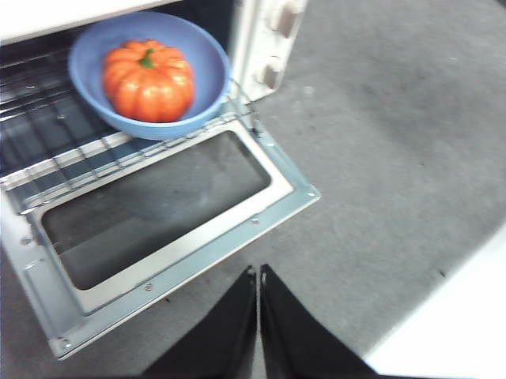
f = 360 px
1. Quick check: width of the blue bowl at (208, 59)? A rough figure will do. Reply in plain English.
I'd estimate 14 cm.
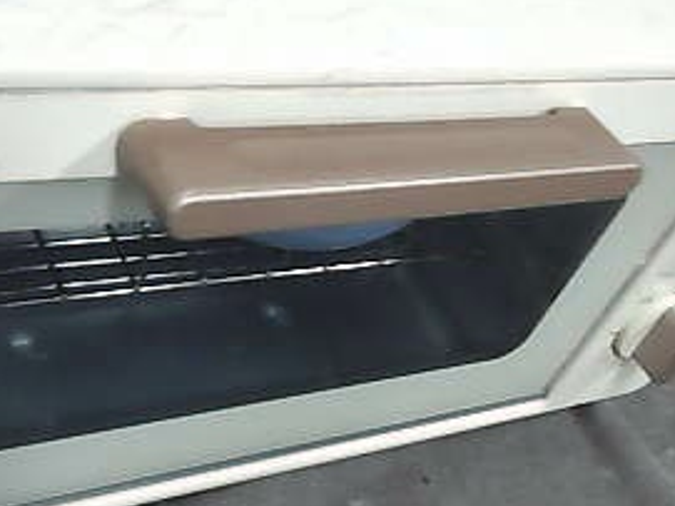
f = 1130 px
2. Quick check: width of the bar handle at (292, 175)? A rough figure will do. Reply in plain English.
I'd estimate 2 cm.
